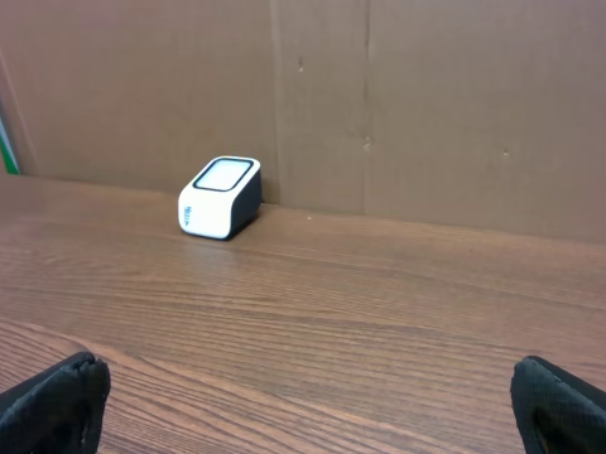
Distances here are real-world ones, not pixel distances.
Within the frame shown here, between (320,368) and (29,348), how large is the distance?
0.903 ft

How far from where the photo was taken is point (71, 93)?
814 millimetres

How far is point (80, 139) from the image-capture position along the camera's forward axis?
0.854 metres

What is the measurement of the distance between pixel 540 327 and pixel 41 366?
18.36 inches

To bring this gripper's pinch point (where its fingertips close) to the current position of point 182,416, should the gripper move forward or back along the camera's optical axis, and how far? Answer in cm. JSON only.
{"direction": "forward", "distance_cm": 22.0}

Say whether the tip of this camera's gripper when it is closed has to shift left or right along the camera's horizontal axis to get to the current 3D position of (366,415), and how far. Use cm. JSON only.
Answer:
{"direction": "right", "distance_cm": 4.5}

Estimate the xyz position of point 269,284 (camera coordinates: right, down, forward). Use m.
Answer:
(-0.038, 0.067, 0.479)

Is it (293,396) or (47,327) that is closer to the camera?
(293,396)

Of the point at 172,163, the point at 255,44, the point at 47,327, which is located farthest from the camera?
the point at 172,163

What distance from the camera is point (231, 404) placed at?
324 millimetres

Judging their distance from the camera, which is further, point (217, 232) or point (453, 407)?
point (217, 232)

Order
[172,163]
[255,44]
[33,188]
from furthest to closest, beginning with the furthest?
[33,188]
[172,163]
[255,44]

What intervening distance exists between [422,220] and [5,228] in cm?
65.1

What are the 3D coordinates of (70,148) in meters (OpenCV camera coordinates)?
(-0.491, -0.167, 0.879)

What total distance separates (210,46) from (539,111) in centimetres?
48.6

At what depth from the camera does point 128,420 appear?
0.314m

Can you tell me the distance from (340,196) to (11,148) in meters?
0.800

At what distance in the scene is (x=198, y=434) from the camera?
301 millimetres

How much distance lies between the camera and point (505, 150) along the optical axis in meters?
0.537

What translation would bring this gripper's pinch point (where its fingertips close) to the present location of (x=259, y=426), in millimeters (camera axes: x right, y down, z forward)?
(-35, 113, 209)

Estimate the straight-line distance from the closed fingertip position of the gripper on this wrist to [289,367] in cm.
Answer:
27.7

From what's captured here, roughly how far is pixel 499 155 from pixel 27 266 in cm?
64.1

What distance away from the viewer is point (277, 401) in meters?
0.324

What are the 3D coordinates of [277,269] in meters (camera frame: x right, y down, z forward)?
(-0.031, 0.052, 0.512)

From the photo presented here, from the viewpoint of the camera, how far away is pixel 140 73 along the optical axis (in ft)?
2.365

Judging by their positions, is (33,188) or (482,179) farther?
(33,188)

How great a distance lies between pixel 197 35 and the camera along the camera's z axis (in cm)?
64.4
